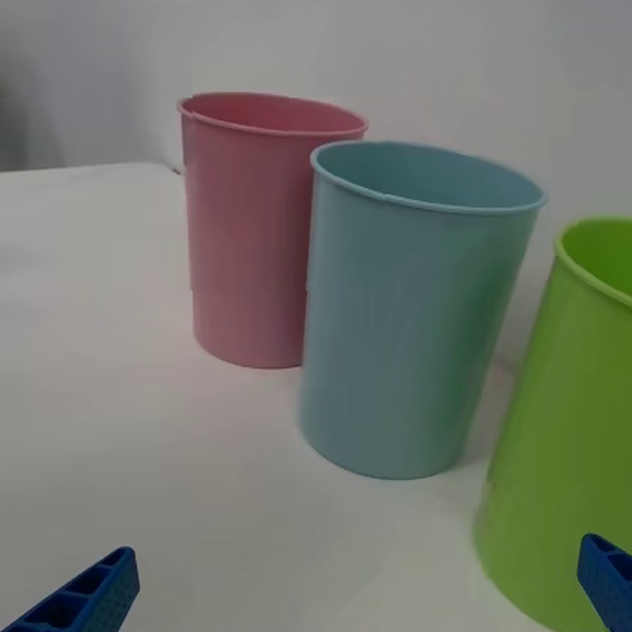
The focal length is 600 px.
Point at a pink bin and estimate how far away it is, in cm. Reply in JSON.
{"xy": [249, 181], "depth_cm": 47.5}
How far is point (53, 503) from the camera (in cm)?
40.7
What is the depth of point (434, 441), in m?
0.458
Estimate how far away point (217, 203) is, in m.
0.495
